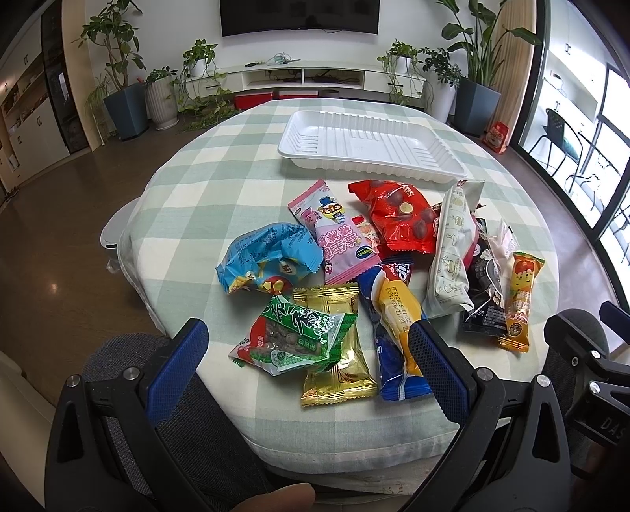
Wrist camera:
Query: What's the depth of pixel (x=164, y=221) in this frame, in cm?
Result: 26 centimeters
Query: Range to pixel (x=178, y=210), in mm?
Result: 269 millimeters
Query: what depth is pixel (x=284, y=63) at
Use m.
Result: 1.55 meters
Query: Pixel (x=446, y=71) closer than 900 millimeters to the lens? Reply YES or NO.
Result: NO
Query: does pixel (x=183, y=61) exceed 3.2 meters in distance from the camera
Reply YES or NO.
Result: NO
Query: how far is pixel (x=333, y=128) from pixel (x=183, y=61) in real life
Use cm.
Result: 211 centimeters
